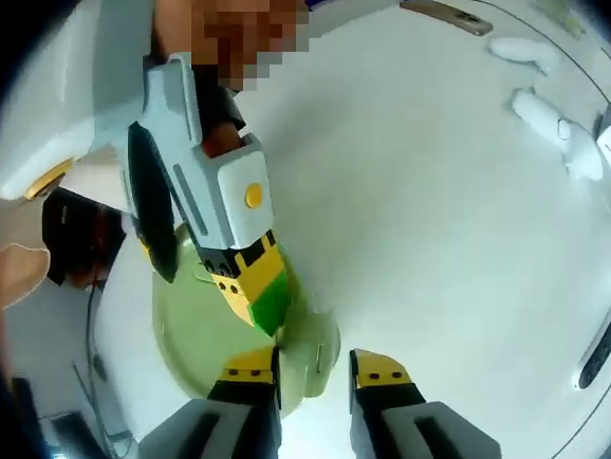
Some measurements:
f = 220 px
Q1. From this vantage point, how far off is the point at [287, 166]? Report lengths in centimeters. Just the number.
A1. 22.3

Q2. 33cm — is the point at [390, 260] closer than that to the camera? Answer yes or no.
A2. Yes.

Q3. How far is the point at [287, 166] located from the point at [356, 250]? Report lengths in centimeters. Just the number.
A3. 11.0

